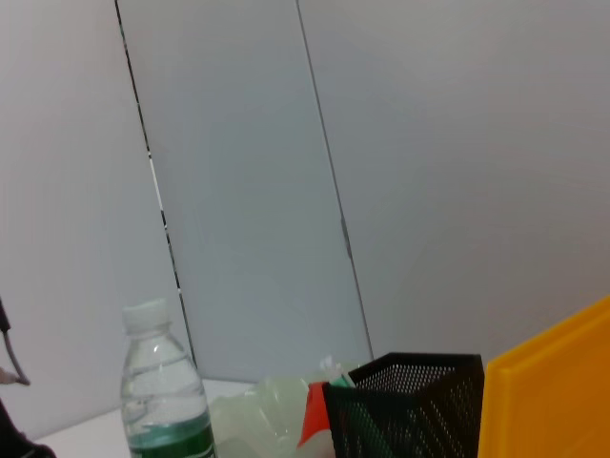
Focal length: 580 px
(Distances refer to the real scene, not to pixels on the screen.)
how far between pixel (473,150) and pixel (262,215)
0.325 m

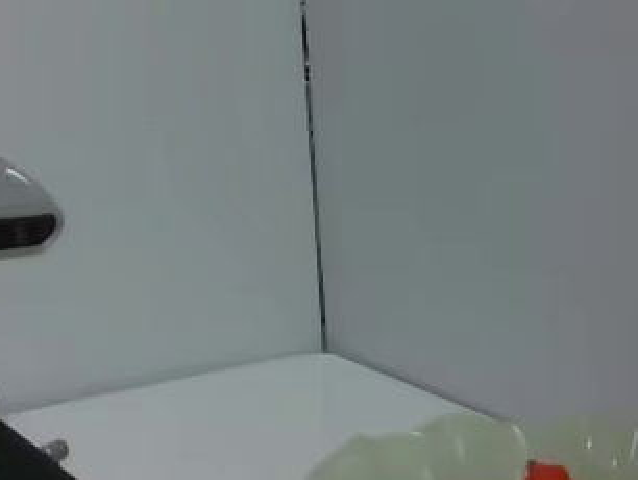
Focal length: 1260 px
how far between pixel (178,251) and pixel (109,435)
0.179 m

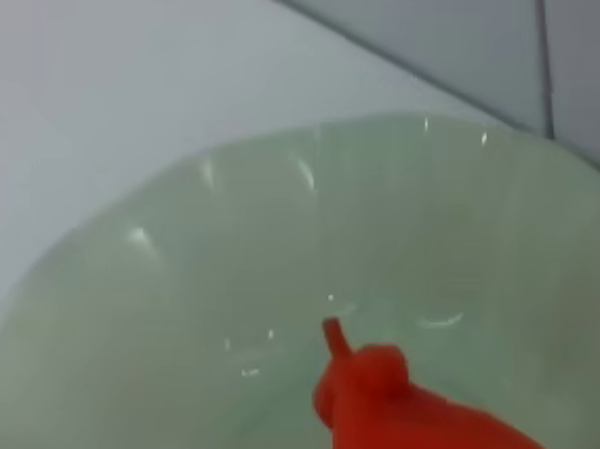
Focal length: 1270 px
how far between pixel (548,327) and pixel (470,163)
0.061 m

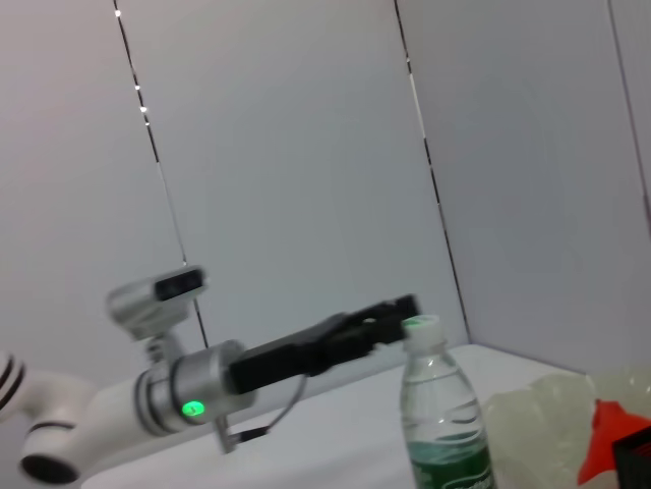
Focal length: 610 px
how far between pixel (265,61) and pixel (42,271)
0.419 m

